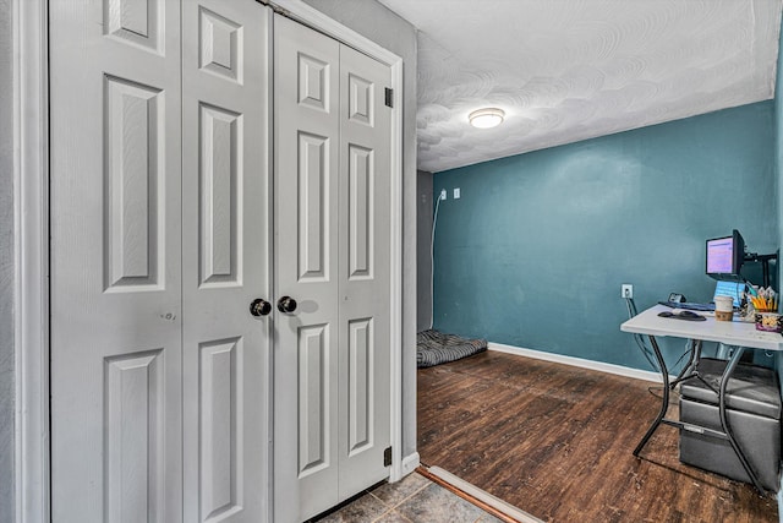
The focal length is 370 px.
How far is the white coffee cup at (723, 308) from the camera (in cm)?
202.3
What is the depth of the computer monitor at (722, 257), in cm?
240.4
